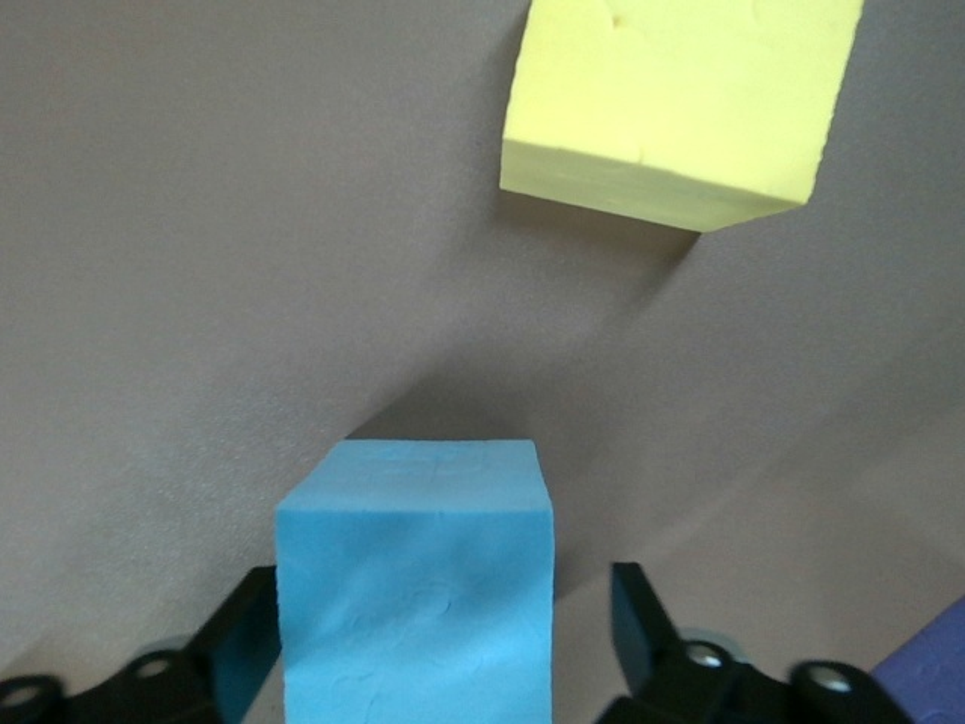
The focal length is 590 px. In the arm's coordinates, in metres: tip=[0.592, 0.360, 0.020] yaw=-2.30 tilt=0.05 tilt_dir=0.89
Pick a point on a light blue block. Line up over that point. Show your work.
Light blue block: pixel (416, 543)
Going straight down, the gripper lands at: (447, 576)
Gap right in the image ~ -0.001 m
Gap up in the image ~ 0.030 m
Image right, in the arm's axes = (cos(yaw), sin(yaw)) = (cos(-2.30), sin(-2.30)) = (-0.666, -0.746)
Image up, in the arm's axes = (-sin(yaw), cos(yaw)) = (0.746, -0.666)
Move = gap right * image right + gap up * image up = -0.001 * (-0.666, -0.746) + 0.030 * (0.746, -0.666) = (0.023, -0.019) m
Target = tip + move = (0.592, 0.360) + (0.023, -0.019) = (0.615, 0.341) m
Length of the move = sqrt(0.023**2 + (-0.019)**2) = 0.030 m
Lined up before moving (within 0.02 m)? 0.030 >= 0.02, so no
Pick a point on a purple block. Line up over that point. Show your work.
Purple block: pixel (923, 674)
Going straight down, the gripper lands at: (447, 576)
Gap right in the image ~ 0.148 m
Gap up in the image ~ -0.042 m
Image right, in the arm's axes = (cos(yaw), sin(yaw)) = (cos(-2.30), sin(-2.30)) = (-0.666, -0.746)
Image up, in the arm's axes = (-sin(yaw), cos(yaw)) = (0.746, -0.666)
Move = gap right * image right + gap up * image up = 0.148 * (-0.666, -0.746) + (-0.042) * (0.746, -0.666) = (-0.130, -0.082) m
Target = tip + move = (0.592, 0.360) + (-0.130, -0.082) = (0.462, 0.278) m
Length of the move = sqrt((-0.130)**2 + (-0.082)**2) = 0.154 m
Lined up before moving (within 0.02 m)? 0.154 >= 0.02, so no
